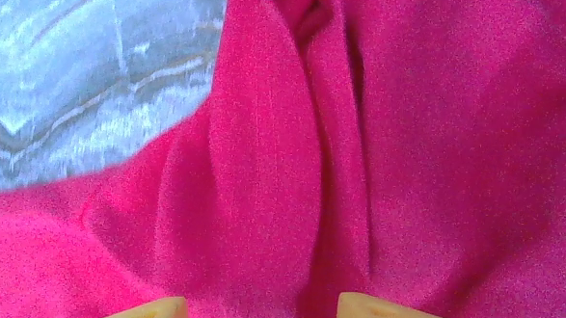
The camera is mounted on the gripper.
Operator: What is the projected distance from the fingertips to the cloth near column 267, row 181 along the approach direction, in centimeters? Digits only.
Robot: 4.7
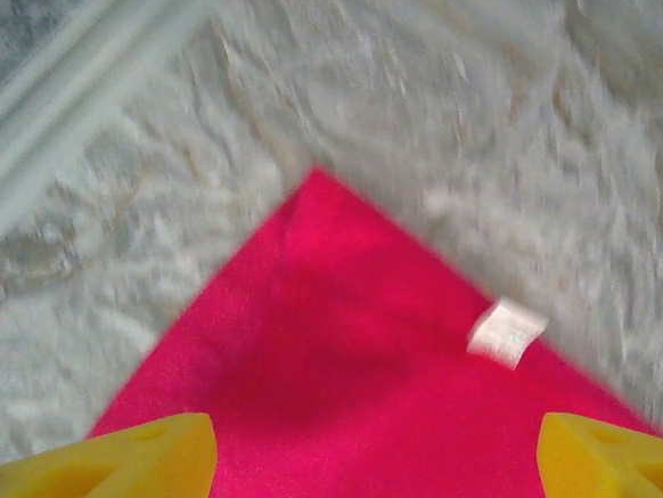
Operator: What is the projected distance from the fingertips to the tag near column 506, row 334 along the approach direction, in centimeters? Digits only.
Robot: 12.0
